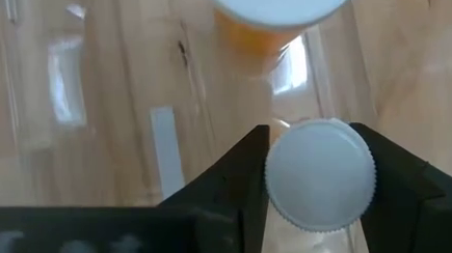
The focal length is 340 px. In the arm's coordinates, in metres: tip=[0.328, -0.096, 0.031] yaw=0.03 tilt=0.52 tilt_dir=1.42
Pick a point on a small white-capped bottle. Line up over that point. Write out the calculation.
Small white-capped bottle: at (318, 173)
Spot straight below the gripper: (298, 136)
Error right in the image ≈ 0.000 m
Error up in the image ≈ -0.009 m
Image right, in the arm's axes = (cos(yaw), sin(yaw)) = (cos(0.03), sin(0.03)) = (1.000, 0.030)
Image up, in the arm's axes = (-sin(yaw), cos(yaw)) = (-0.030, 1.000)
Move = error right × image right + error up × image up = 0.000 × (1.000, 0.030) + (-0.009) × (-0.030, 1.000) = (0.000, -0.009) m
Target = tip + move = (0.328, -0.096) + (0.000, -0.009) = (0.328, -0.105) m
Length of the move = √(0.000² + (-0.009)²) = 0.009 m
Lined up to begin with (within 0.02 m)? 0.009 < 0.02, so yes
